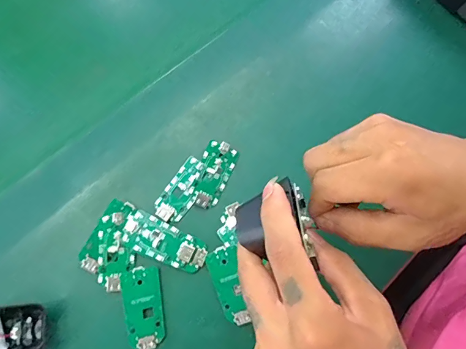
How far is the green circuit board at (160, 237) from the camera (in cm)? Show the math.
Edges: (125, 223), (204, 264)
Real span ≈ 8.0 cm
Span in pixels = √((204 − 125)² + (264 − 223)²) = 89 px
Focal length ≈ 370 px
Distance = focal length × real span / span in pixels = 370 × 8.0 / 89 = 33.3 cm
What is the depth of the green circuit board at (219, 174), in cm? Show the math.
Edges: (227, 143), (196, 206)
Real span ≈ 6.7 cm
Span in pixels = √((227 − 196)² + (206 − 143)²) = 70 px
Distance = focal length × real span / span in pixels = 370 × 6.7 / 70 = 35.4 cm
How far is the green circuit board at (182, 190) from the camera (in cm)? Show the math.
Edges: (202, 162), (161, 219)
Real span ≈ 6.6 cm
Span in pixels = √((202 − 161)² + (219 − 162)²) = 70 px
Distance = focal length × real span / span in pixels = 370 × 6.6 / 70 = 34.9 cm
